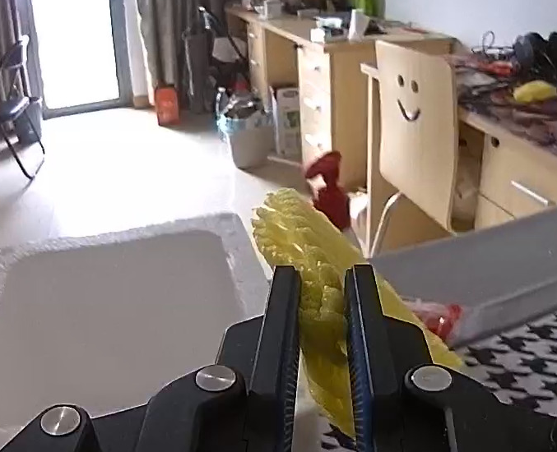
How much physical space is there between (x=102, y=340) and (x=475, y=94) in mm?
1037

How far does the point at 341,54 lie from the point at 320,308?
1.741 m

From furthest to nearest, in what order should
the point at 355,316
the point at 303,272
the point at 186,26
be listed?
the point at 186,26 → the point at 303,272 → the point at 355,316

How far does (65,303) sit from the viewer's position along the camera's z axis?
32.0cm

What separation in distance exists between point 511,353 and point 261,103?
2399mm

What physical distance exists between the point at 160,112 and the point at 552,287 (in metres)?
3.098

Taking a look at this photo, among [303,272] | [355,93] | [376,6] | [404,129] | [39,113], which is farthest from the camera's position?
[39,113]

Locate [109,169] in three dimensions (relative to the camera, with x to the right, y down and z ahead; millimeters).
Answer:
(-945, -292, 2716)

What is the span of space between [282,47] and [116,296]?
93.77 inches

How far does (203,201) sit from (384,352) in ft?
7.542

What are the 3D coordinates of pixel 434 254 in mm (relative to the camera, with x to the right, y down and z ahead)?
(179, 36, 565)

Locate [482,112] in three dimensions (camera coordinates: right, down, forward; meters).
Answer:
(0.436, -0.236, 1.002)

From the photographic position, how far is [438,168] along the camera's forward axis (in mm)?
1171

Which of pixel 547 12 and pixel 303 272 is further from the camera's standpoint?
pixel 547 12

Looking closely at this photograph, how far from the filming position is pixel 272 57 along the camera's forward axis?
8.336 ft

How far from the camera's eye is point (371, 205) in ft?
5.513

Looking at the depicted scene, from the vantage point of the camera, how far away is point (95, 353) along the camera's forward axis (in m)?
0.340

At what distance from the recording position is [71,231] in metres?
2.149

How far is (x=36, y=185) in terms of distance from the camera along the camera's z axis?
100.90 inches

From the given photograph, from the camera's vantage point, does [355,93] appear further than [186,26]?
No

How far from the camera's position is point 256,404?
0.264 ft

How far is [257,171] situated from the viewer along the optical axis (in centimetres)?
261.5

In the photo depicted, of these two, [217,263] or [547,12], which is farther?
[547,12]
